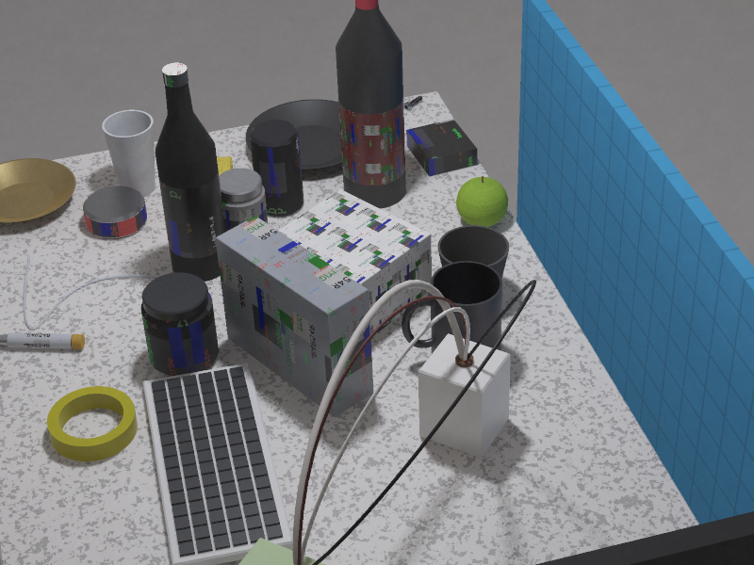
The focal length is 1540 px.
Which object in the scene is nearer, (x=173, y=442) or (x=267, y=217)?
(x=173, y=442)

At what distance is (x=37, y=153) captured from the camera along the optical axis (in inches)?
147.10

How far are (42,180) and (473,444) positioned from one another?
2.696 feet

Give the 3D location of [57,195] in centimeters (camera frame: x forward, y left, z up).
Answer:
(218.6, 45.3, 12.4)

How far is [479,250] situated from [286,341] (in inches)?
12.27

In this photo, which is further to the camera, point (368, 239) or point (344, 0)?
point (344, 0)

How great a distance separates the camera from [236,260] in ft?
5.988

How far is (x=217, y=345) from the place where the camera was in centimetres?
189.9

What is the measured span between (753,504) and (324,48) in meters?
2.463

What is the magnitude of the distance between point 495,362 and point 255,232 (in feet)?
1.099

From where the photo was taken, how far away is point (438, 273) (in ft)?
6.073

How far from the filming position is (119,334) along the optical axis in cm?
195.1

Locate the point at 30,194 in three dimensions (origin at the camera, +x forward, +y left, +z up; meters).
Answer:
(2.194, 0.493, 0.125)

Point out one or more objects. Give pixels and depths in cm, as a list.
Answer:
- marker (42, 341): 192.2 cm
- bottle (188, 182): 193.0 cm

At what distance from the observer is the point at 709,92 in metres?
3.850

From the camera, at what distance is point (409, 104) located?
2.335m

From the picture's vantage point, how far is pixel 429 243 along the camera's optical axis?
76.49 inches

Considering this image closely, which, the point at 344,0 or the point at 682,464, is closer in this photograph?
the point at 682,464
